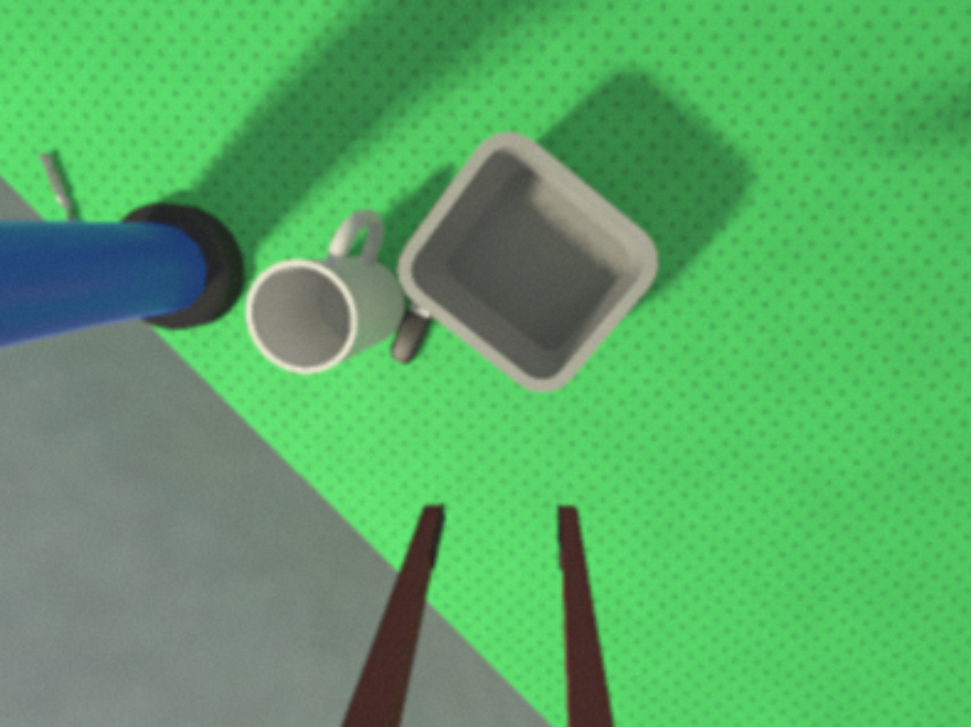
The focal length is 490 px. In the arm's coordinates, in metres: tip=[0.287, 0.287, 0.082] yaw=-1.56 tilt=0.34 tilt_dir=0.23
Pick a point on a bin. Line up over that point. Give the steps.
Bin: at (526, 262)
Spot straight below the gripper: (538, 381)
Error right in the picture ≈ -0.015 m
Error up in the picture ≈ 0.063 m
Picture right, in the arm's axes = (cos(yaw), sin(yaw)) = (cos(-1.56), sin(-1.56)) = (0.011, -1.000)
Picture up, in the arm's axes = (-sin(yaw), cos(yaw)) = (1.000, 0.011)
Move = error right × picture right + error up × picture up = -0.015 × (0.011, -1.000) + 0.063 × (1.000, 0.011) = (0.063, 0.016) m
New position = tip + move = (0.287, 0.287) + (0.063, 0.016) = (0.350, 0.303) m
Distance to move = √(0.063² + 0.016²) = 0.065 m
Lined up to begin with (within 0.02 m)? 0.065 ≥ 0.02, so no
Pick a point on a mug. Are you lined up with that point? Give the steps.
Mug: at (316, 309)
Spot straight below the gripper: (538, 381)
Error right in the picture ≈ -0.166 m
Error up in the picture ≈ 0.027 m
Picture right, in the arm's axes = (cos(yaw), sin(yaw)) = (cos(-1.56), sin(-1.56)) = (0.011, -1.000)
Picture up, in the arm's axes = (-sin(yaw), cos(yaw)) = (1.000, 0.011)
Move = error right × picture right + error up × picture up = -0.166 × (0.011, -1.000) + 0.027 × (1.000, 0.011) = (0.025, 0.166) m
New position = tip + move = (0.287, 0.287) + (0.025, 0.166) = (0.312, 0.453) m
Distance to move = √(0.025² + 0.166²) = 0.168 m
Lined up (within 0.02 m)? 0.168 ≥ 0.02, so no
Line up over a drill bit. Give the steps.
Drill bit: at (57, 183)
Spot straight below the gripper: (538, 381)
Error right in the picture ≈ -0.353 m
Error up in the picture ≈ 0.113 m
Picture right, in the arm's axes = (cos(yaw), sin(yaw)) = (cos(-1.56), sin(-1.56)) = (0.011, -1.000)
Picture up, in the arm's axes = (-sin(yaw), cos(yaw)) = (1.000, 0.011)
Move = error right × picture right + error up × picture up = -0.353 × (0.011, -1.000) + 0.113 × (1.000, 0.011) = (0.109, 0.354) m
New position = tip + move = (0.287, 0.287) + (0.109, 0.354) = (0.396, 0.641) m
Distance to move = √(0.109² + 0.354²) = 0.370 m
Lined up to begin with (within 0.02 m)? 0.370 ≥ 0.02, so no
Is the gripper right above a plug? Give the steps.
Plug: at (410, 333)
Spot straight below the gripper: (538, 381)
Error right in the picture ≈ -0.097 m
Error up in the picture ≈ 0.011 m
Picture right, in the arm's axes = (cos(yaw), sin(yaw)) = (cos(-1.56), sin(-1.56)) = (0.011, -1.000)
Picture up, in the arm's axes = (-sin(yaw), cos(yaw)) = (1.000, 0.011)
Move = error right × picture right + error up × picture up = -0.097 × (0.011, -1.000) + 0.011 × (1.000, 0.011) = (0.010, 0.097) m
New position = tip + move = (0.287, 0.287) + (0.010, 0.097) = (0.297, 0.384) m
Distance to move = √(0.010² + 0.097²) = 0.098 m
Lined up (within 0.02 m)? 0.098 ≥ 0.02, so no
